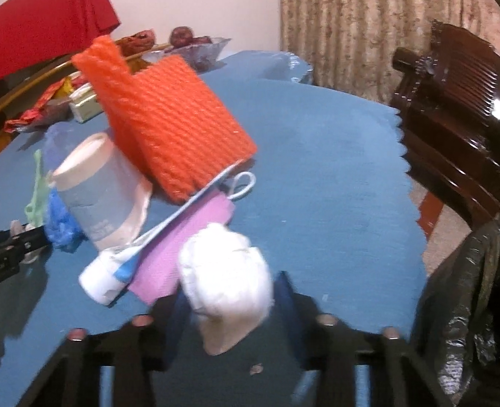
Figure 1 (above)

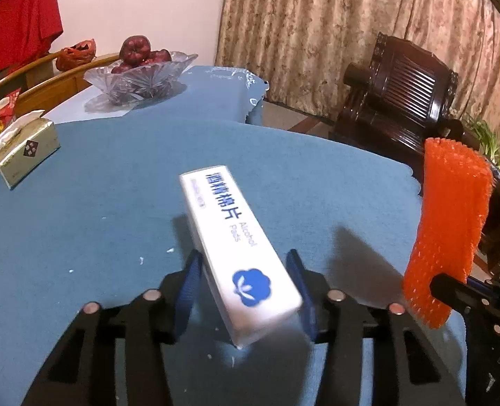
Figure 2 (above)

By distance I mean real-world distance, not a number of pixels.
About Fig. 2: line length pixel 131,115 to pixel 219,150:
0.216 m.
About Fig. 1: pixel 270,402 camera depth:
0.081 m.
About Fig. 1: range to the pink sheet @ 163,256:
0.121 m.
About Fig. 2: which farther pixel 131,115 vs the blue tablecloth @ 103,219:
Pixel 131,115.
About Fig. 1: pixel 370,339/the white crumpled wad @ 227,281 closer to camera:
Pixel 370,339.
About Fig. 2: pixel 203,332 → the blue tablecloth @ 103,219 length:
0.133 m.
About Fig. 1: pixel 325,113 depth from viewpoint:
0.290 m.
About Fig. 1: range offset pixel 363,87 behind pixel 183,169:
1.519 m.
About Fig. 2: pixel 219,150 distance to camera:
0.252 m.
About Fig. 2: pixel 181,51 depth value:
1.538 m.
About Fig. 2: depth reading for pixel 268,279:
0.087 m.
